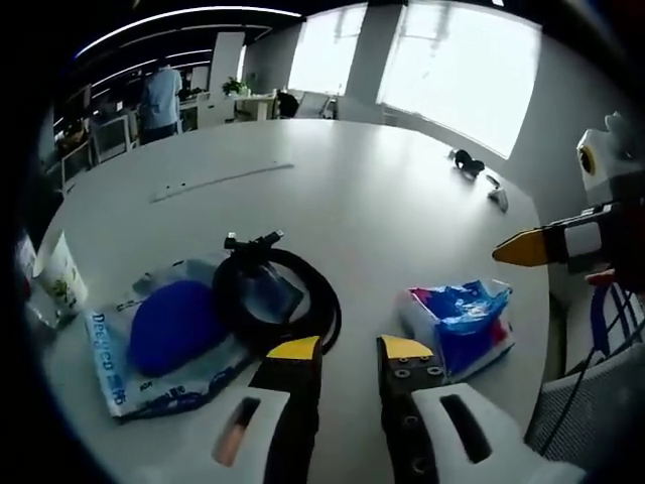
the point at column 372, row 99 depth estimate: 2.27 m.
the long white strip at pixel column 222, row 182 depth estimate: 0.32 m.
the point at column 408, row 200 depth estimate: 0.40 m.
the point at column 481, row 330 depth estimate: 0.16 m.
